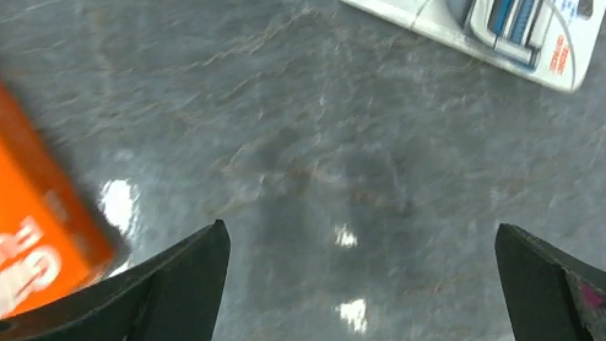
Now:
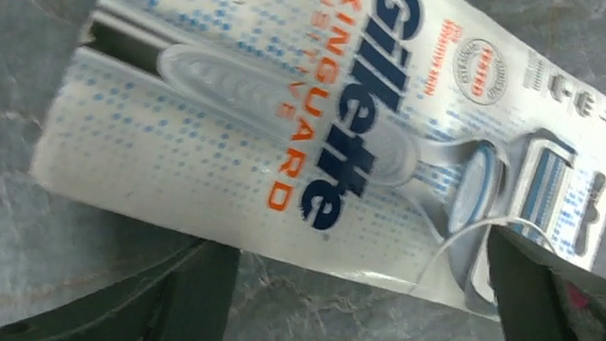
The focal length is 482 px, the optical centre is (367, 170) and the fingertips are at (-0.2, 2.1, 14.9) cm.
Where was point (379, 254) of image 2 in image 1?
out of view
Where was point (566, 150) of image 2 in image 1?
out of view
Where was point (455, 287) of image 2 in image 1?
[455, 25]
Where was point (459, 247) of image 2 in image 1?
out of view
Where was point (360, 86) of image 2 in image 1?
out of view
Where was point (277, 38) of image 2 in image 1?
out of view
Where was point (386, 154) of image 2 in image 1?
out of view
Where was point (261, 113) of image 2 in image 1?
out of view
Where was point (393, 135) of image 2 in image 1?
out of view
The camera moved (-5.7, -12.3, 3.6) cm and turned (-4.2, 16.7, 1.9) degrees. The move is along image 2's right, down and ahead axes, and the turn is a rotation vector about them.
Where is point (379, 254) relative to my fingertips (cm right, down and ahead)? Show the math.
In image 1: out of view, so can't triangulate
Depth ~ 15.3 cm
Right of the camera = (x - centre x) * depth / focal length = (379 - 367) * 15.3 / 482 = 0.4 cm
Down from the camera = (y - centre y) * depth / focal length = (254 - 170) * 15.3 / 482 = 2.7 cm
Offset = (right, down, depth) - fingertips = (0.4, 2.7, 15.3) - (-0.2, 2.1, 14.9) = (0.6, 0.6, 0.4) cm
If I closed now, would that point be between the fingertips? yes
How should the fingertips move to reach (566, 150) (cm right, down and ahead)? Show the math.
In image 1: out of view, so can't triangulate
Depth ~ 18.9 cm
Right of the camera = (x - centre x) * depth / focal length = (566 - 367) * 18.9 / 482 = 7.8 cm
Down from the camera = (y - centre y) * depth / focal length = (150 - 170) * 18.9 / 482 = -0.8 cm
Offset = (right, down, depth) - fingertips = (7.8, -0.8, 18.9) - (-0.2, 2.1, 14.9) = (8.0, -2.9, 4.0) cm
If I closed now, would that point be between the fingertips? no
